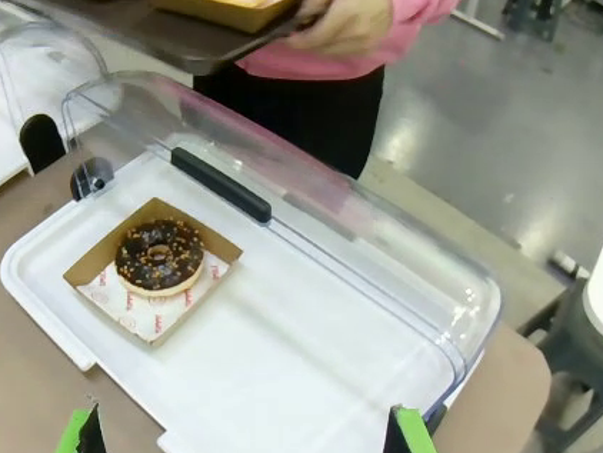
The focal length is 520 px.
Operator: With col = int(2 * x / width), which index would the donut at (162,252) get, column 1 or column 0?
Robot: Column 0
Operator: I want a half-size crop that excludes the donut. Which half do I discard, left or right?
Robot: Left
